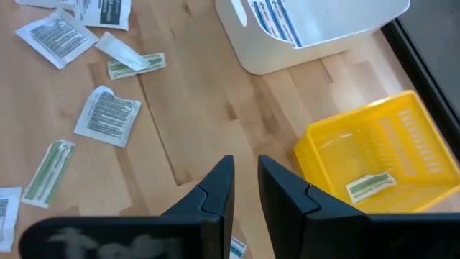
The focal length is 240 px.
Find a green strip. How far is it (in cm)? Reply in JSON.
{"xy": [368, 186], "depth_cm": 27.2}
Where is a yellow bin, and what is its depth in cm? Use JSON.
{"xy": [366, 152], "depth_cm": 29.0}
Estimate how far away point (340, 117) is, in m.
0.23
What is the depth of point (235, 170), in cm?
25.0
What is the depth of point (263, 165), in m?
0.10
